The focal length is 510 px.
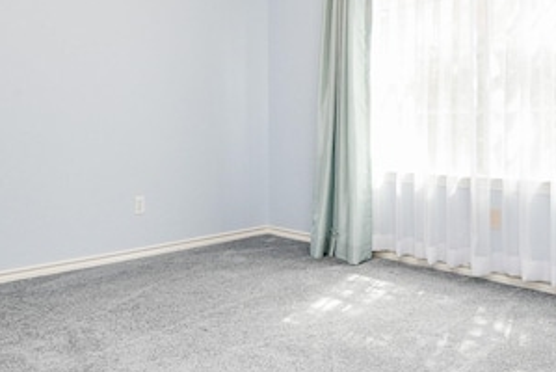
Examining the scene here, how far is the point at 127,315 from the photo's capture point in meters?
2.34

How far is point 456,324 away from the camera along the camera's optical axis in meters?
2.23

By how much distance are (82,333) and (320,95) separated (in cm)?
205

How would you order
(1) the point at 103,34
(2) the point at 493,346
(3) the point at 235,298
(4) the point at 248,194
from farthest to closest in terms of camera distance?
(4) the point at 248,194, (1) the point at 103,34, (3) the point at 235,298, (2) the point at 493,346

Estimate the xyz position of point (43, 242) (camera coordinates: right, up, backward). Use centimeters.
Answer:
(-131, -30, -293)

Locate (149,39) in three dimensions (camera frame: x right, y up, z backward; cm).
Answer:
(-85, 97, -328)

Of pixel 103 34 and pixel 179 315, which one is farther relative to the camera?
pixel 103 34

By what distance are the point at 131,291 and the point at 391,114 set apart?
181 cm

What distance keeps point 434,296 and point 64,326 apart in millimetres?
1695

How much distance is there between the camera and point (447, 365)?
1859 mm

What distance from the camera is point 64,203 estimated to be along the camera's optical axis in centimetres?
300

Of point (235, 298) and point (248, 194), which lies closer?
point (235, 298)

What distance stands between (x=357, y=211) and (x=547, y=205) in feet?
3.43

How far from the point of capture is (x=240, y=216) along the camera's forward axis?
12.9 feet

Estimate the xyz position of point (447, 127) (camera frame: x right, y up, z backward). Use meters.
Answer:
(0.96, 0.34, -2.87)

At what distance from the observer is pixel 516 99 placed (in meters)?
2.57

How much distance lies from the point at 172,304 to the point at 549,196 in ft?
6.24

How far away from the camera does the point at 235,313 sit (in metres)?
2.37

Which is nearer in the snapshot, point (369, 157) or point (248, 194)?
point (369, 157)

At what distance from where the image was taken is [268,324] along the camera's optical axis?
2238mm

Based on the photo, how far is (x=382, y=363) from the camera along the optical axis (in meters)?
1.87

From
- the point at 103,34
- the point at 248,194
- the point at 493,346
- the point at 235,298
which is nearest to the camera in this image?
the point at 493,346

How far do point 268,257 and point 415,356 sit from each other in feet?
5.08
